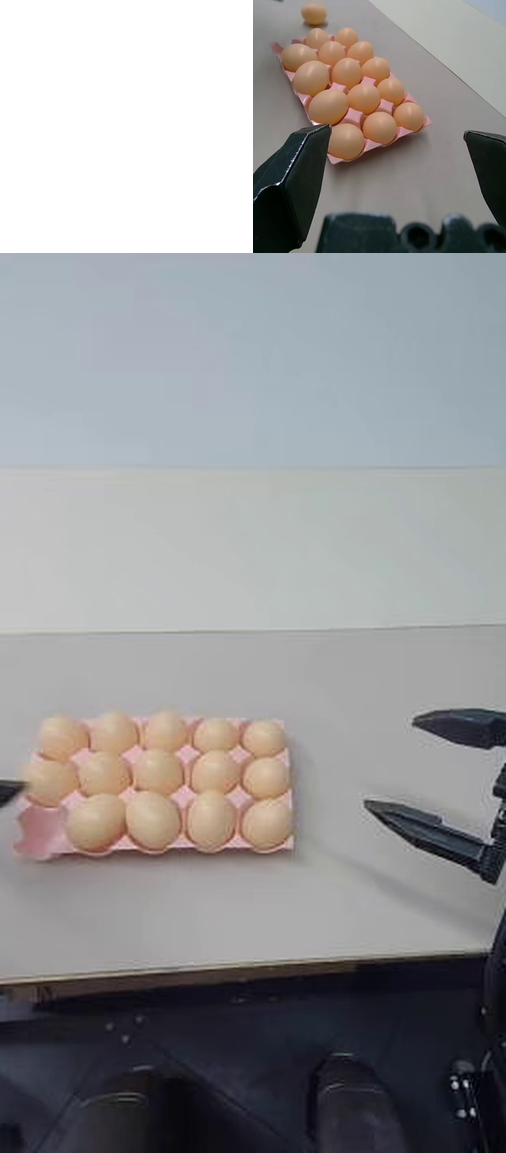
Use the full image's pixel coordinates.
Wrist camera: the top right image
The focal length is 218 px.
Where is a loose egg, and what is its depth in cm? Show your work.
Pixel: (314, 13)
Opposite edges: (301, 15), (326, 15)
Size in the image = 326 - 301 = 25 px
True size: about 4.7 cm
Depth = focal length * true size / size in the image = 218 * 4.7 / 25 = 41.0 cm
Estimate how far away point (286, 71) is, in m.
0.285
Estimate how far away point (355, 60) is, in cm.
33.2
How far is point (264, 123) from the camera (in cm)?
25.6
